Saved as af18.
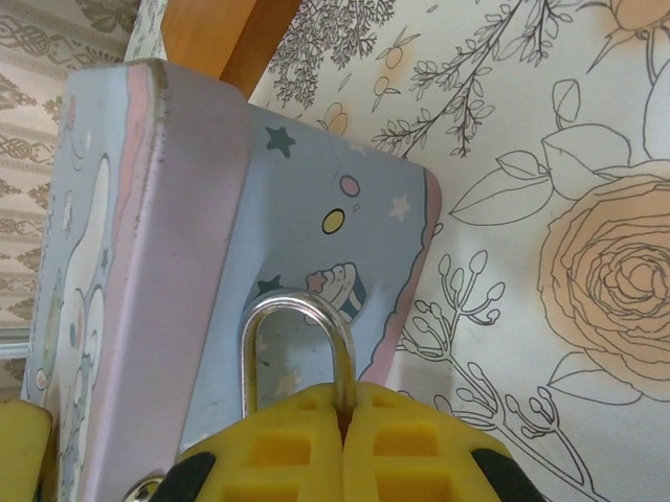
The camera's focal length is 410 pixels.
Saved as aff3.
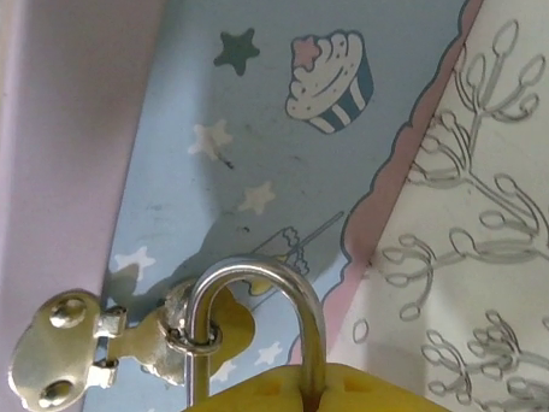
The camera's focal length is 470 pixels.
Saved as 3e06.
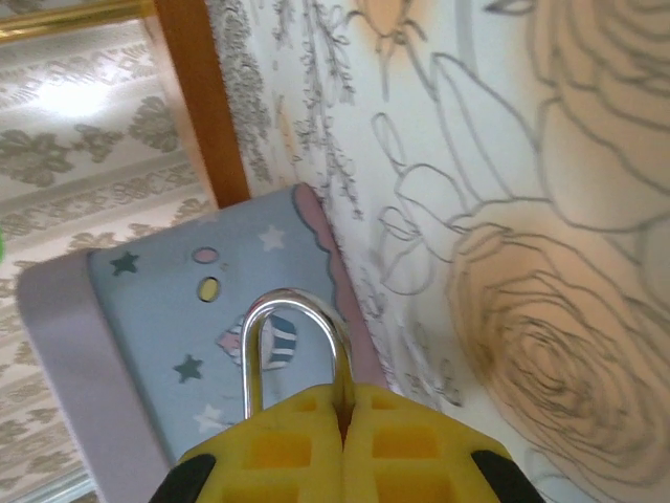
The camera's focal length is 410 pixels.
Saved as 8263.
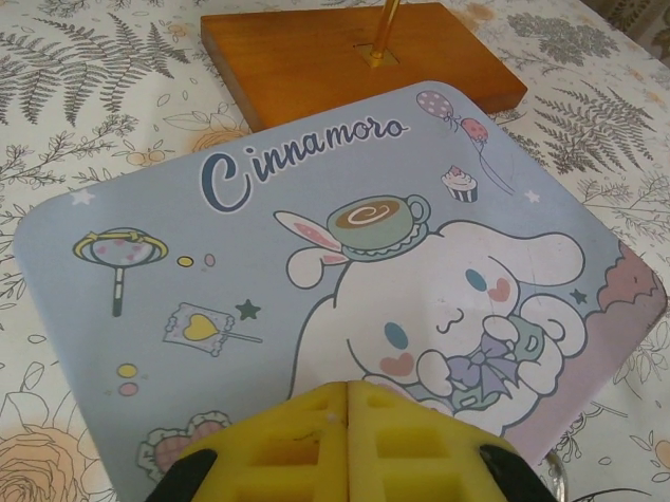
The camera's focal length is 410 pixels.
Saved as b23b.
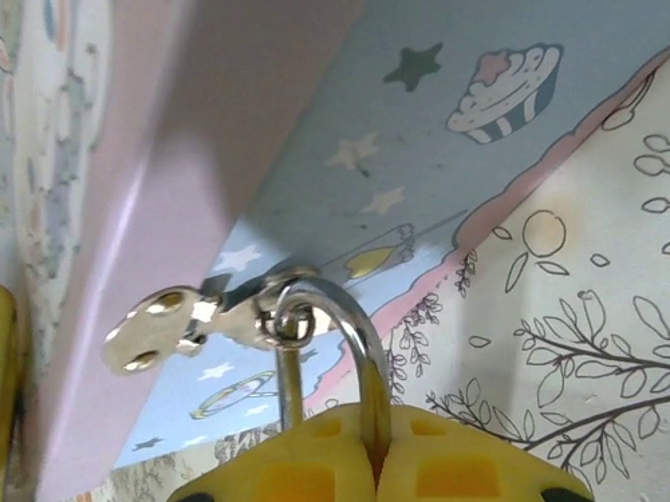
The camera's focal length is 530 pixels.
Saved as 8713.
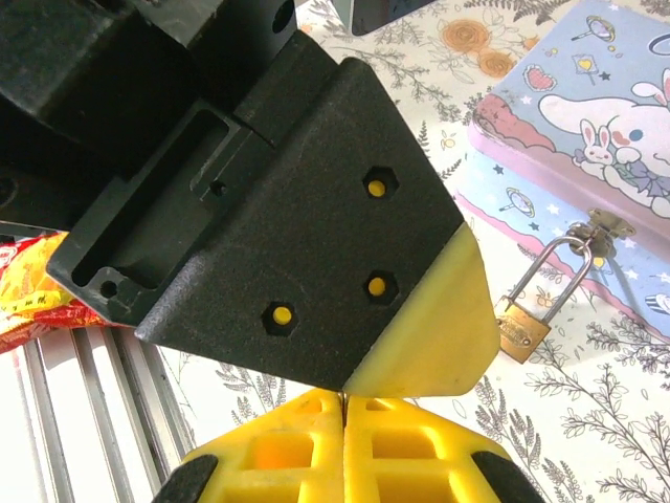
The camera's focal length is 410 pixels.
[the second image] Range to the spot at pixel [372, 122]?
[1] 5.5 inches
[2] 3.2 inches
2
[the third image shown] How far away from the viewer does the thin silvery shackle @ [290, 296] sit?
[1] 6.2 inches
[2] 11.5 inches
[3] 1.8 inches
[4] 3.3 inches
4
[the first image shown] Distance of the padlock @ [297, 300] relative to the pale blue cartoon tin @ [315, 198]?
0.8 inches
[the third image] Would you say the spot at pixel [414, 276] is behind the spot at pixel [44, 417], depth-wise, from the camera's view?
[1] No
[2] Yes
1
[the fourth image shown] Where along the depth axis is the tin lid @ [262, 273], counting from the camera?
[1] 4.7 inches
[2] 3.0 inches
1
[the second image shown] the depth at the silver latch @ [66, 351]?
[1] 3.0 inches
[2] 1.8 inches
1
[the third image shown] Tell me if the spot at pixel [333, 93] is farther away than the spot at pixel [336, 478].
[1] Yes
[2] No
1
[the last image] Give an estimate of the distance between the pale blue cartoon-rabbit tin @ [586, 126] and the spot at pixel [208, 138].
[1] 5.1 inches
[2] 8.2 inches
2
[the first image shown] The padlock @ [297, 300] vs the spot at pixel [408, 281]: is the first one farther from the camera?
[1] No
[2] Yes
1
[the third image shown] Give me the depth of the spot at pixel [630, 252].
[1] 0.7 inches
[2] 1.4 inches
2
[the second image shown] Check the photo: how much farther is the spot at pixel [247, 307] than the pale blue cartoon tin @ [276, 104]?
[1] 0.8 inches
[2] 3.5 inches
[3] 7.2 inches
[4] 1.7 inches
1
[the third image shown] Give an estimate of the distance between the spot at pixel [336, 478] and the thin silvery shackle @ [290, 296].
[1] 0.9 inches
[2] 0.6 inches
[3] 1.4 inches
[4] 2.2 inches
3
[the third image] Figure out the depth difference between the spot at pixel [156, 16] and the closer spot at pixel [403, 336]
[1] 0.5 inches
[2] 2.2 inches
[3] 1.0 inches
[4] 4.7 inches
2
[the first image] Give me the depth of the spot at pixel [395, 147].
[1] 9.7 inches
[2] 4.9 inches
2
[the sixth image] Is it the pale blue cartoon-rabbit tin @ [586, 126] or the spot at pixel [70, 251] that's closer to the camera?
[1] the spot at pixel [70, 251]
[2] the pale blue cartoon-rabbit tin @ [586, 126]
1
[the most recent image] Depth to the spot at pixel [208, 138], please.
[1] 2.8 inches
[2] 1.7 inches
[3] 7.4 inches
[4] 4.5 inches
1
